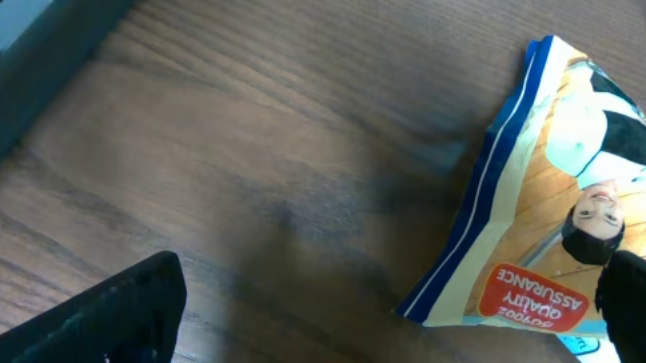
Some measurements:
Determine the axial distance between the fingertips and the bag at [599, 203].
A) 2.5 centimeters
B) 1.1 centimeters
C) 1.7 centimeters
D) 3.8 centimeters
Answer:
D
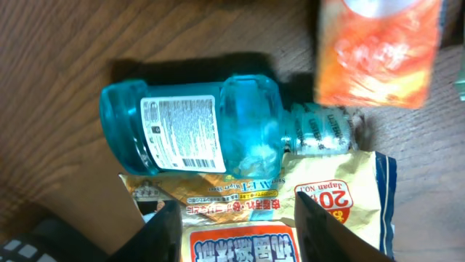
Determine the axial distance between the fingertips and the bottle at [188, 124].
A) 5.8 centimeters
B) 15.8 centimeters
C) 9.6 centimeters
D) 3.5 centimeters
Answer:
A
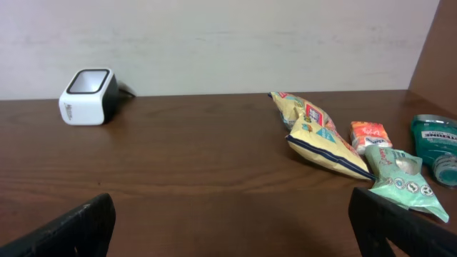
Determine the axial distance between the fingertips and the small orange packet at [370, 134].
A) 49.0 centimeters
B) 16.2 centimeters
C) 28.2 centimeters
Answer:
C
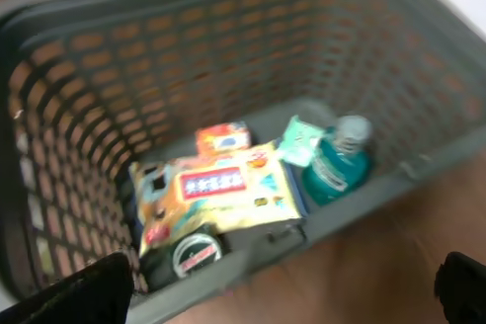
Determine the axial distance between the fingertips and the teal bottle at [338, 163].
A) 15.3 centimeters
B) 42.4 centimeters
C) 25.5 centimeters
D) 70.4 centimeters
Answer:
C
